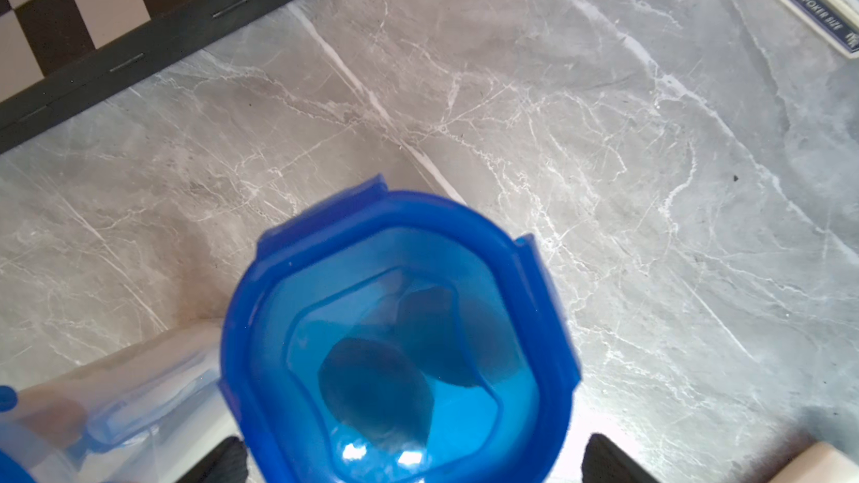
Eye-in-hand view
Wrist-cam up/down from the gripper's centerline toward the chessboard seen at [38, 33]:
up
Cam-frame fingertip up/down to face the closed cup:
up
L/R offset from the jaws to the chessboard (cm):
left 21
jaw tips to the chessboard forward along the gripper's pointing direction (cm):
16
